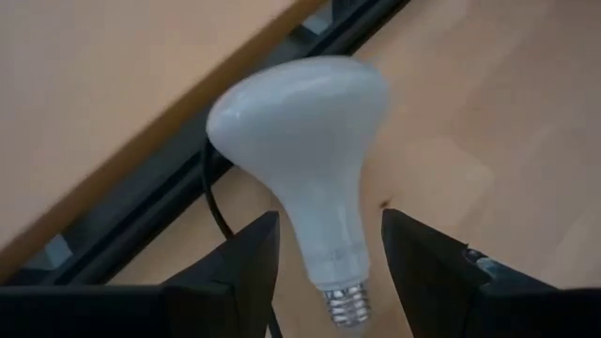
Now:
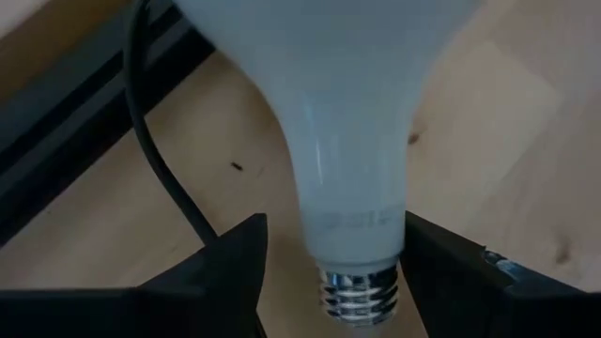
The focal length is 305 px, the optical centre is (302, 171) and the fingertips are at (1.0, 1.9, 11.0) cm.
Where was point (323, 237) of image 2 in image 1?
[317, 267]
